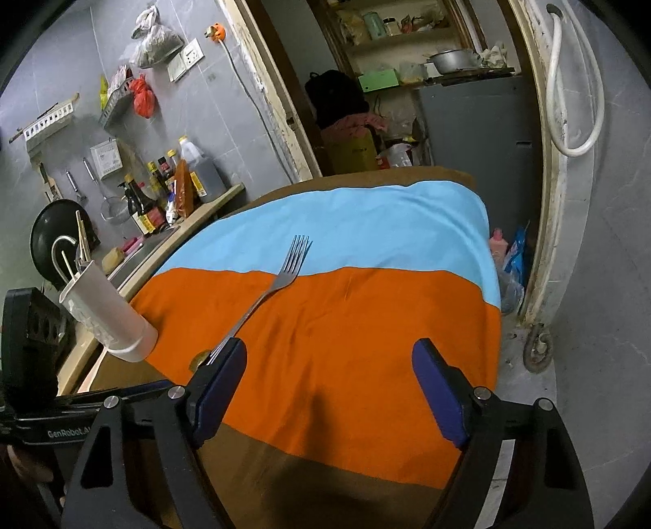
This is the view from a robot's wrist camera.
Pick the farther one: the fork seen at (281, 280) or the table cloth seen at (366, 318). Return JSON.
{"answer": "fork"}
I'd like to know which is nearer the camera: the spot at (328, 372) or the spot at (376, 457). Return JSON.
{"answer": "spot at (376, 457)"}
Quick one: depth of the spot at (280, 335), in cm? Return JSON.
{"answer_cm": 19.8}
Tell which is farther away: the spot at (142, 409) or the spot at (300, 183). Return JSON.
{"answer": "spot at (300, 183)"}
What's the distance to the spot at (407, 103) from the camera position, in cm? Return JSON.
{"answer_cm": 142.3}
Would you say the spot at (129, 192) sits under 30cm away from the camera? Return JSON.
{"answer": false}
